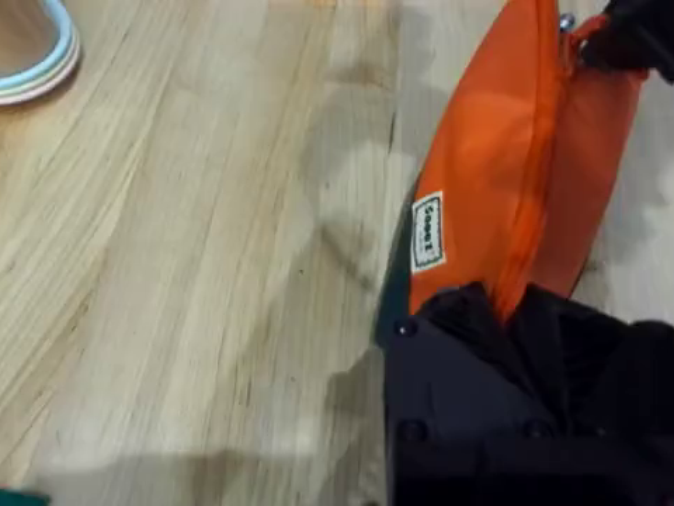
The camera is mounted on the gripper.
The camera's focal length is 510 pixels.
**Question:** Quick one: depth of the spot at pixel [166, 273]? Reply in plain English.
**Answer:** That's 26.3 centimeters.

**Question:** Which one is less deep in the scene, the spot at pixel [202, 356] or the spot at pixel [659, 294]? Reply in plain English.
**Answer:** Going with the spot at pixel [202, 356].

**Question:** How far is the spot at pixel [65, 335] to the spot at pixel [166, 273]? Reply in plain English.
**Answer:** 5.1 centimeters

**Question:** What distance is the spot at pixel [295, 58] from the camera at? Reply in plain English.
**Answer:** Looks like 33.4 centimeters.

